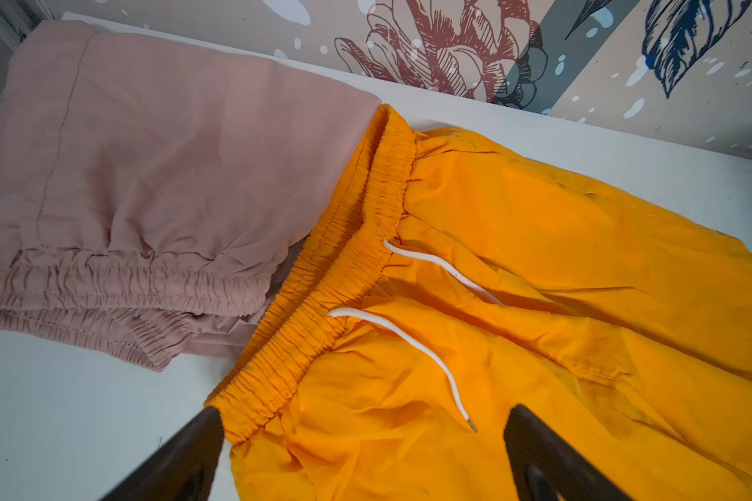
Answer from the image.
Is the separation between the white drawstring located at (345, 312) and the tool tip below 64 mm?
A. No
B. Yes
A.
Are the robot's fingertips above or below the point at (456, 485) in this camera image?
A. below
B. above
B.
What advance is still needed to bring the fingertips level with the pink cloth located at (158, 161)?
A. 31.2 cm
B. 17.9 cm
B.
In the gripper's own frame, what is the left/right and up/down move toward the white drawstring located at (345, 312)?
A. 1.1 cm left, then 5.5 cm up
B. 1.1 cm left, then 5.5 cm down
B.
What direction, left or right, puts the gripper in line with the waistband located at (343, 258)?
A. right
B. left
B.
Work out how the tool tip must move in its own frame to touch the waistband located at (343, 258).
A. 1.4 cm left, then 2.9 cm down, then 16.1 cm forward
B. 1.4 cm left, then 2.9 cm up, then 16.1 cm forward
A.
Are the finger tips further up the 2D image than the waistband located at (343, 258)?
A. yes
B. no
B.
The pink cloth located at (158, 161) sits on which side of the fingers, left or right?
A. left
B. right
A.
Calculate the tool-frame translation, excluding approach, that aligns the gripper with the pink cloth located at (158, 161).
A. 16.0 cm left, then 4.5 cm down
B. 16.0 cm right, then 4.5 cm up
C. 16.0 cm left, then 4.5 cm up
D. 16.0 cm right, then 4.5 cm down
C.
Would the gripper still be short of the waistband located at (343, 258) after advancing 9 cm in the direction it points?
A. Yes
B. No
A.
